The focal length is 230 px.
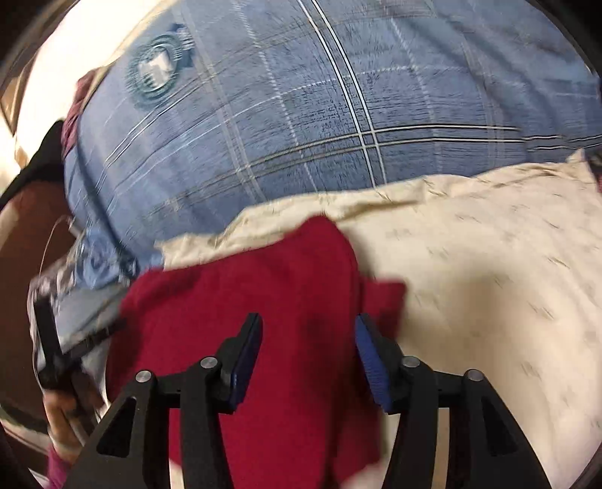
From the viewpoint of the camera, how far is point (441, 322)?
0.432ft

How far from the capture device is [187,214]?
32.7 cm

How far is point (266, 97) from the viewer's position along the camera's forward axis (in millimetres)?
219

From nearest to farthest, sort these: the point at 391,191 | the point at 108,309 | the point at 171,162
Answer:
the point at 391,191 < the point at 171,162 < the point at 108,309

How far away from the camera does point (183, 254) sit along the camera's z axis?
35.5 cm

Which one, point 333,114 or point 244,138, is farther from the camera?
point 244,138

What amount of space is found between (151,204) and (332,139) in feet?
1.032

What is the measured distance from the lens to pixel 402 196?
0.747ft

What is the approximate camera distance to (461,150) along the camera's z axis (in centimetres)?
19.2

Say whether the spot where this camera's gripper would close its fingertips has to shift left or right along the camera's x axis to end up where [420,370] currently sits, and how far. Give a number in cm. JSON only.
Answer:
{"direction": "right", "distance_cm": 4.1}

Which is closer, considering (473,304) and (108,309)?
(473,304)

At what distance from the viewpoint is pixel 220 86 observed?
220 mm

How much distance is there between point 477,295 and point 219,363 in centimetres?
16.2

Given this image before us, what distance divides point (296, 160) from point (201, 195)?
151 mm

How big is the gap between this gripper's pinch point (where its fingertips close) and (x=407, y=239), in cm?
12.2

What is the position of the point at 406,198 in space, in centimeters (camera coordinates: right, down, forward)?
(10.9, -6.1, 22.6)

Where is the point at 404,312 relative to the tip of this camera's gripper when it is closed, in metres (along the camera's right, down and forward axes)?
(0.070, 0.004, 0.021)

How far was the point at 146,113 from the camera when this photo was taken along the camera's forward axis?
250 millimetres

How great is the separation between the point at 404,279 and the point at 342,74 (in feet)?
0.697

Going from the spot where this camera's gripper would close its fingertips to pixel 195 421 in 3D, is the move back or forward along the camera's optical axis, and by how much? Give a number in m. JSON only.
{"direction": "back", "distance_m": 0.082}

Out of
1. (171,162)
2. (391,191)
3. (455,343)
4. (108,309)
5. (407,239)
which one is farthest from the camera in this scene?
(108,309)

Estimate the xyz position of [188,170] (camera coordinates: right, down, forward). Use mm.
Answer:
(-166, -122, 289)

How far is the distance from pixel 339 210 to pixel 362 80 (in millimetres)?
149

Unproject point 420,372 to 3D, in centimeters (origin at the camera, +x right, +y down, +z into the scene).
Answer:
(4.1, 4.2, 6.8)

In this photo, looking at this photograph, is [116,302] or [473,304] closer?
[473,304]

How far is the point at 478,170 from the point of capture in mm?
199
